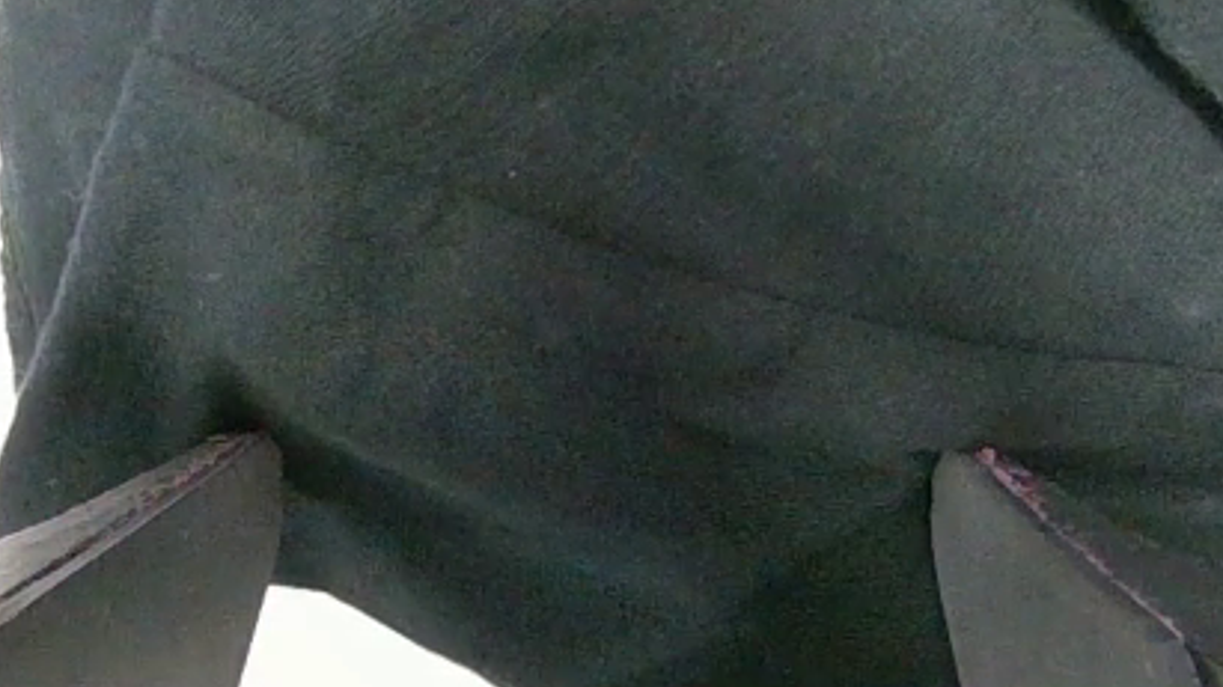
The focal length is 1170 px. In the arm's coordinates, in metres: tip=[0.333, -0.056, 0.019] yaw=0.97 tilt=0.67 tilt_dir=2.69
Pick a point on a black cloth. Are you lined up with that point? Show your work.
Black cloth: pixel (635, 81)
Going straight down, the gripper lands at: (599, 463)
Error right in the image: about 0.007 m
Error up in the image: about 0.048 m
Image right, in the arm's axes = (cos(yaw), sin(yaw)) = (cos(0.97), sin(0.97)) = (0.565, 0.825)
Image up, in the arm's axes = (-sin(yaw), cos(yaw)) = (-0.825, 0.565)
Move = error right * image right + error up * image up = 0.007 * (0.565, 0.825) + 0.048 * (-0.825, 0.565) = (-0.036, 0.033) m
Goal = tip + move = (0.333, -0.056) + (-0.036, 0.033) = (0.297, -0.023) m
Length of the move = sqrt((-0.036)^2 + 0.033^2) = 0.049 m
Lined up (within 0.02 m)? 0.049 >= 0.02, so no
